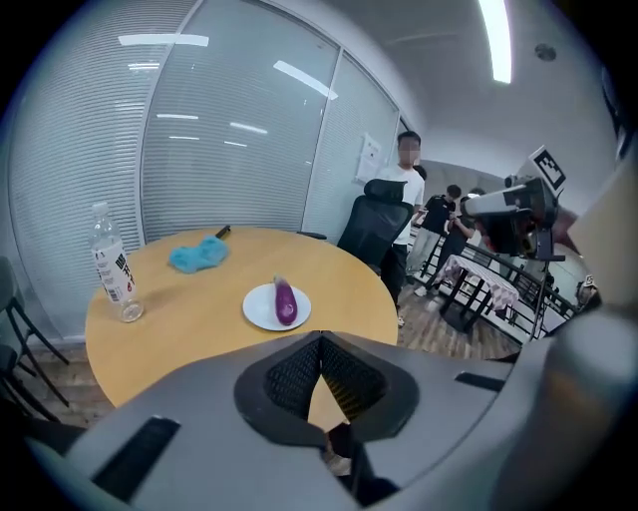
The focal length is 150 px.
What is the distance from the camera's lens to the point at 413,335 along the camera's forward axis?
1223 mm

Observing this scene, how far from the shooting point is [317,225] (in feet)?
4.25

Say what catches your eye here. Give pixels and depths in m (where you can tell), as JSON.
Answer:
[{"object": "blue duster", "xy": [196, 256], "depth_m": 0.384}, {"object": "clear water bottle", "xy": [115, 270]}]

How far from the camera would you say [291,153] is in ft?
2.91

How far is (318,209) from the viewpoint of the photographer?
1.23 meters

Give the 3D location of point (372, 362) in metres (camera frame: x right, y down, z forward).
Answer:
(0.026, 0.052, 0.063)

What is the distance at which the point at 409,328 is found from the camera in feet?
4.29

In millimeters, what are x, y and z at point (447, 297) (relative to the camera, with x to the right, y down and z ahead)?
(2068, 662, 1971)

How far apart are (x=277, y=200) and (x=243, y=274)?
719mm

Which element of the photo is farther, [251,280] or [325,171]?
[325,171]

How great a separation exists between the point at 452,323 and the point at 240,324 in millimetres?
2186

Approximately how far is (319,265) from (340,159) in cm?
105.3

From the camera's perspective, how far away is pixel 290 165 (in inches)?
36.32

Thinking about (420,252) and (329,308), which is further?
(420,252)

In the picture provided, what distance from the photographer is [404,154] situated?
1.02m

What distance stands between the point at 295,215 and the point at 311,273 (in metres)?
0.74

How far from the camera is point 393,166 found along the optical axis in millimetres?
1139

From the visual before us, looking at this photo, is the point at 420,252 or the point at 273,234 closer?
the point at 273,234
